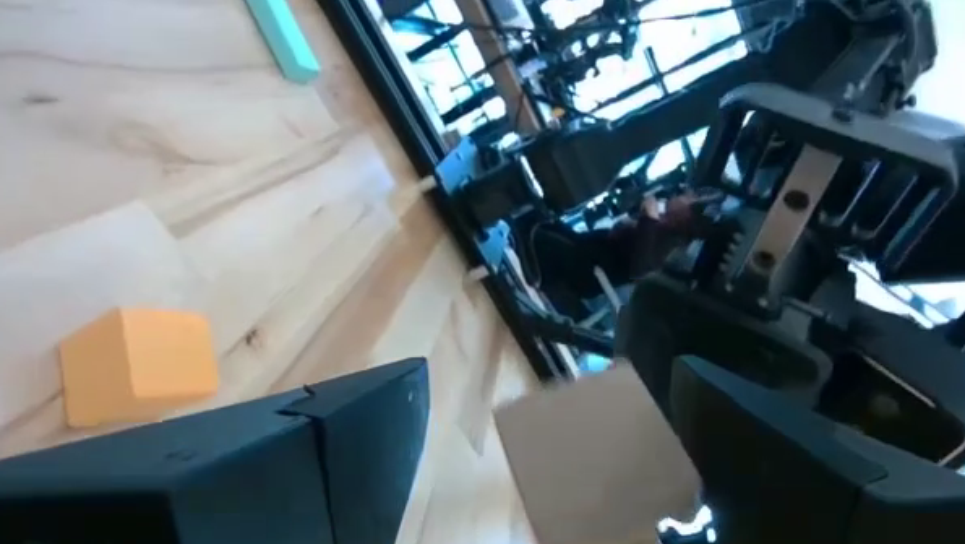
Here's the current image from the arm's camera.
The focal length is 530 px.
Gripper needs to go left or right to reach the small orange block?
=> left
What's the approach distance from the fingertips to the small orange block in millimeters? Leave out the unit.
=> 45
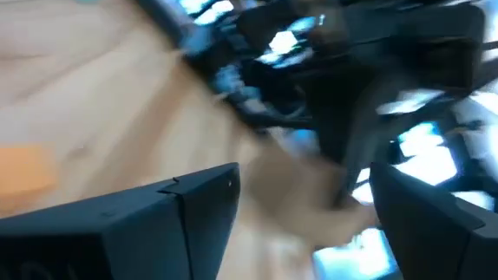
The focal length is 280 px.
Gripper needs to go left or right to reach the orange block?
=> left
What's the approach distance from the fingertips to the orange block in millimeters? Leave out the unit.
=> 44
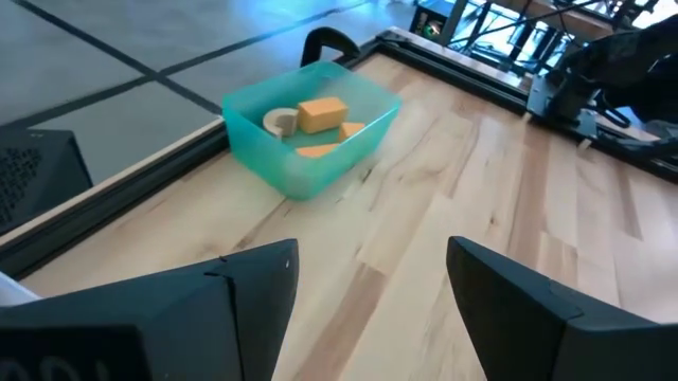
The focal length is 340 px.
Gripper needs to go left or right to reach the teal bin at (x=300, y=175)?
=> left
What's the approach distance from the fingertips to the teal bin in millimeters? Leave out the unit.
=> 212
